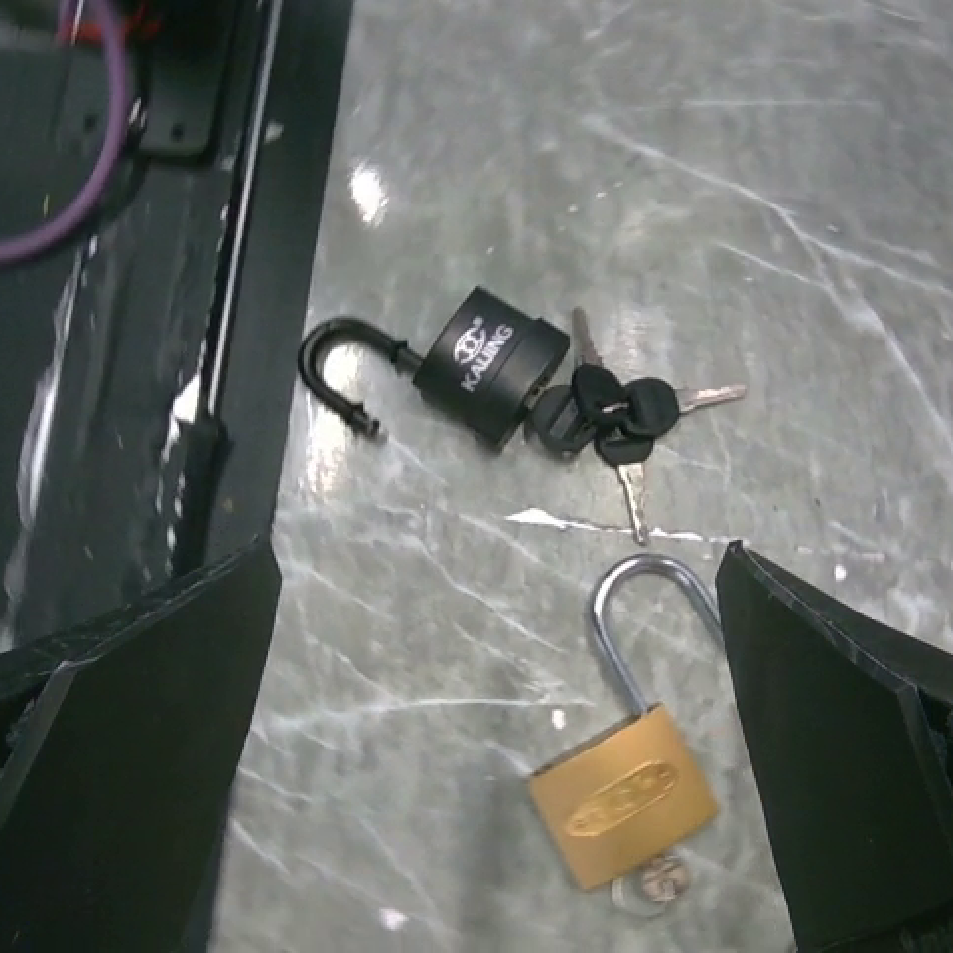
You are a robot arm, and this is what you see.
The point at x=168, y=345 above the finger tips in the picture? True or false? true
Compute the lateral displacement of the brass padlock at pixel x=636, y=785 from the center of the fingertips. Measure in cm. 5.3 cm right
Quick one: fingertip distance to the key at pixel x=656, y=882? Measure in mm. 241 mm
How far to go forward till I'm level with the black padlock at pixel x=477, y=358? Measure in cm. 16.7 cm
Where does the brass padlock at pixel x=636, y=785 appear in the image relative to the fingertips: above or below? below
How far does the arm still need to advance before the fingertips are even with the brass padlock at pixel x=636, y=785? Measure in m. 0.025 m
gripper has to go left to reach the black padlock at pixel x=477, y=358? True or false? true
